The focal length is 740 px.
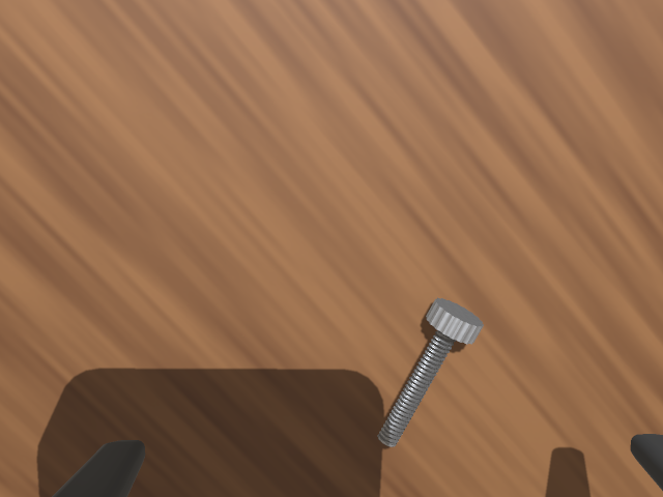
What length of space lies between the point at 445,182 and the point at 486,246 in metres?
0.014

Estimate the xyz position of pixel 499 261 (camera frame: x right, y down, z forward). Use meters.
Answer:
(0.031, 0.002, 0.135)

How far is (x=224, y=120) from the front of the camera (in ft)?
0.411

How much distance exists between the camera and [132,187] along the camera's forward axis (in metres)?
0.128

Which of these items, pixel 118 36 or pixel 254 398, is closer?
pixel 118 36

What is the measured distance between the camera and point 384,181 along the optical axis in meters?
0.130

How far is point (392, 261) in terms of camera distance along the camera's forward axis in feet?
0.440

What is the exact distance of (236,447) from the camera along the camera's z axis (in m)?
0.144

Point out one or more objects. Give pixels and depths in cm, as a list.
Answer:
- bolt (450, 330): 12.9 cm

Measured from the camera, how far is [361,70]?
0.124m

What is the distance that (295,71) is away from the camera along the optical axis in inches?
4.86

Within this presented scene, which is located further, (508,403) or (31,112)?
(508,403)

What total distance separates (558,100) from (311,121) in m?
0.042

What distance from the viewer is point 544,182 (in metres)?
0.131

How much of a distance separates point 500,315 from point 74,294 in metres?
0.079

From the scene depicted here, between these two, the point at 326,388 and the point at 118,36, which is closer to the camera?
the point at 118,36

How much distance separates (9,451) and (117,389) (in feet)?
0.084

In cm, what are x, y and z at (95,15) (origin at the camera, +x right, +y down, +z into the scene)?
(-3.8, -3.8, 11.9)
